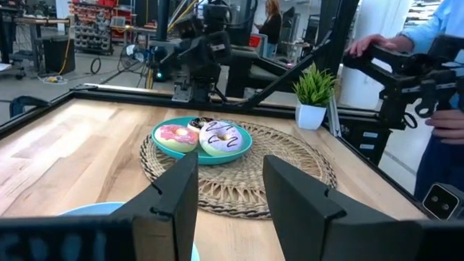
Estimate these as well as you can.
required lateral move for the round light-blue plate located at (206, 160)	left
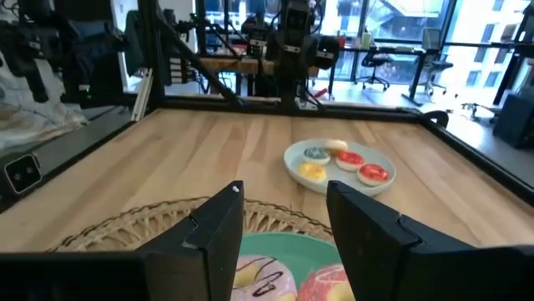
required lateral move for the pink-iced donut located at (264, 281)	left
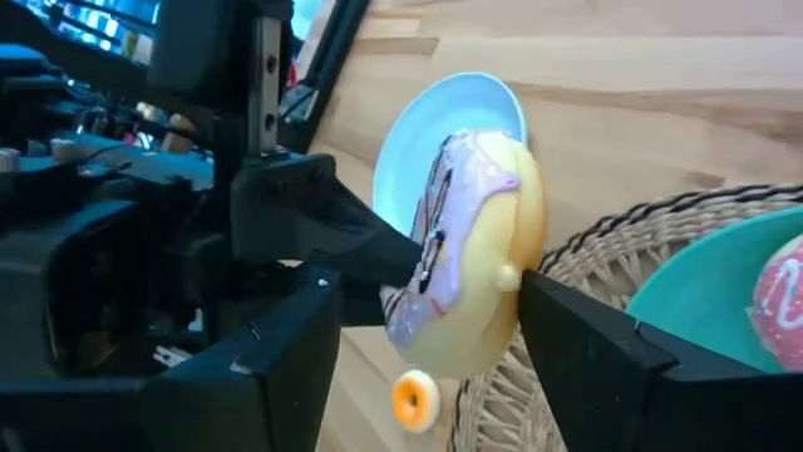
required lateral move for the green plate located at (693, 299)	right
